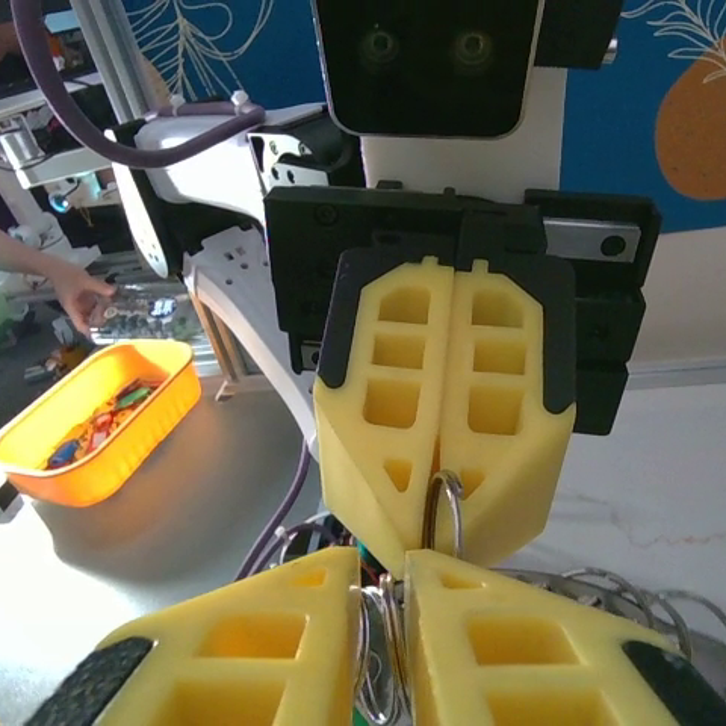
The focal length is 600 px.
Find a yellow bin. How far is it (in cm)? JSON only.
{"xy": [21, 449], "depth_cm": 68.6}
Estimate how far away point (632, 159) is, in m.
0.593
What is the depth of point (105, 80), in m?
0.596
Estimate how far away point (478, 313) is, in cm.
12.7
